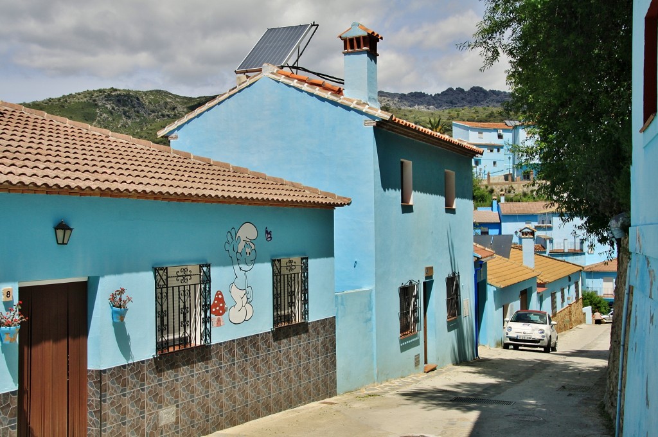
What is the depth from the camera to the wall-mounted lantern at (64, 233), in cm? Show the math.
Edges: (62, 219), (62, 245)
Real size parallel to the image plane: about 28.9 cm
Size in pixels = 245 - 219 = 26 px
Focal length: about 660 px
Distance = focal length * real size / size in pixels = 660 * 28.9 / 26 = 733.6 cm
